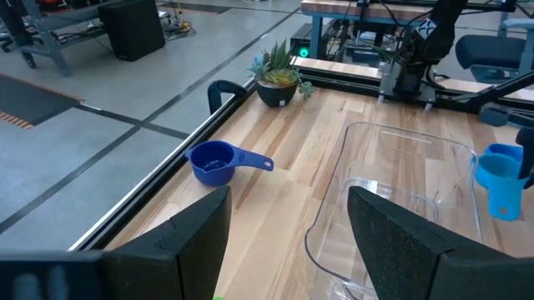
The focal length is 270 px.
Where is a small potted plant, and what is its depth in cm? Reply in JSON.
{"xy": [277, 76], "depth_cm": 61.0}
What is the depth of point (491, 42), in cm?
184.6
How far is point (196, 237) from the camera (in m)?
0.067
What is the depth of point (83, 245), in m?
0.359
